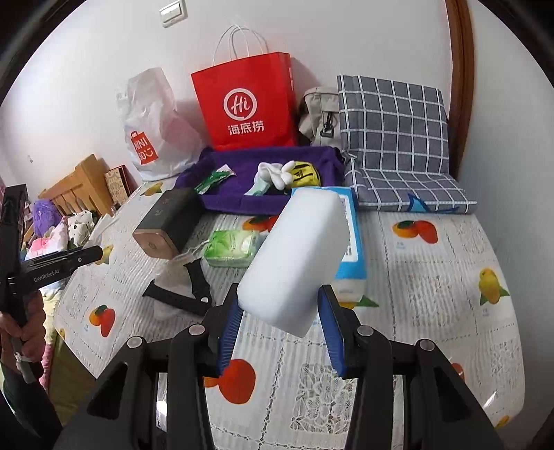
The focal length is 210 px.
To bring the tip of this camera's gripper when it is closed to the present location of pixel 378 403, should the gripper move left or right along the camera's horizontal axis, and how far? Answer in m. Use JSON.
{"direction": "right", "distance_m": 0.026}

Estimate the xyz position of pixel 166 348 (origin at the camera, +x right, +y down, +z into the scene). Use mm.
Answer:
(-44, 44, 65)

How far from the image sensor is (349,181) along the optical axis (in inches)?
14.52

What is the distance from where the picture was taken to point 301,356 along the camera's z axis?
202 millimetres

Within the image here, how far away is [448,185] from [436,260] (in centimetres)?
19.7

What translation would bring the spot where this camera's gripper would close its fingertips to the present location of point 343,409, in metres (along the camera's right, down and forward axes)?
(0.060, 0.134, 0.021)

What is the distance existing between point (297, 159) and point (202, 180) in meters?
0.238

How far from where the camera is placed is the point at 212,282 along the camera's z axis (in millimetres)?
287

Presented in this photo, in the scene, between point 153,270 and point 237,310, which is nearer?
point 237,310

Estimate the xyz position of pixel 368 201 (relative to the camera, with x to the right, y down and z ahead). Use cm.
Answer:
(14.4, -5.5, 32.8)

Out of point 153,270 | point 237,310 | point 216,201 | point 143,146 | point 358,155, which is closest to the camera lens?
point 237,310

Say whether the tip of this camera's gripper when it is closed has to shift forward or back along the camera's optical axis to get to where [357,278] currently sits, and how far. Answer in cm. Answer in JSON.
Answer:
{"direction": "forward", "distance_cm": 7.1}

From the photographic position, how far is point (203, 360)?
0.202 ft

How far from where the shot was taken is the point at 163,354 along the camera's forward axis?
62 mm

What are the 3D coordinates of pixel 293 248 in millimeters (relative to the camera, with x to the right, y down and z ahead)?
(6, 6, 107)

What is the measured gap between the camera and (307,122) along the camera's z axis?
0.472 metres

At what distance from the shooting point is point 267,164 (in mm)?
404

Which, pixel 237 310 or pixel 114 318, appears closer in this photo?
pixel 237 310

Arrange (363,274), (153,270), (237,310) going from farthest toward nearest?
(153,270), (363,274), (237,310)

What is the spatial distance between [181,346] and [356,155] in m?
0.443

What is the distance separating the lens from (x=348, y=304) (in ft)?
0.771

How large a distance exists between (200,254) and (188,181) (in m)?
0.222

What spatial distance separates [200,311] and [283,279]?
0.191 metres

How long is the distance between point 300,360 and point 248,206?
0.831 feet

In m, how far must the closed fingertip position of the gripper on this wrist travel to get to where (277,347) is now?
0.120

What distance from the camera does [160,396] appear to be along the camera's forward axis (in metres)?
0.170

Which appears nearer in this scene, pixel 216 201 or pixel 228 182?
pixel 216 201
